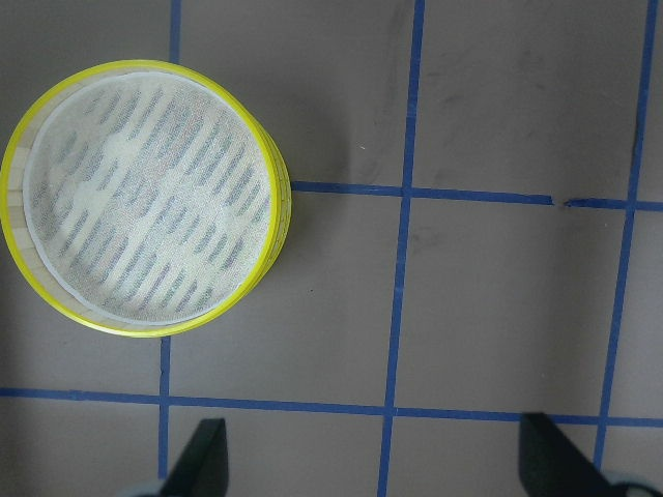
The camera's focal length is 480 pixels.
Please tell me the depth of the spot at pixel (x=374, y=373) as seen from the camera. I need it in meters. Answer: around 0.514 m
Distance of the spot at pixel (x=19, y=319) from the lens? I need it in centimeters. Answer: around 50.4 cm
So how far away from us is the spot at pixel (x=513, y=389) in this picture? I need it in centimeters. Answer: around 51.8 cm
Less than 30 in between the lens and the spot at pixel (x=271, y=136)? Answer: yep
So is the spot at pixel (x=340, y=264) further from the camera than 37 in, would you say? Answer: nope
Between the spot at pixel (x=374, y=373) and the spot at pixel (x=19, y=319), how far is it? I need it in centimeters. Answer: around 38.1 cm
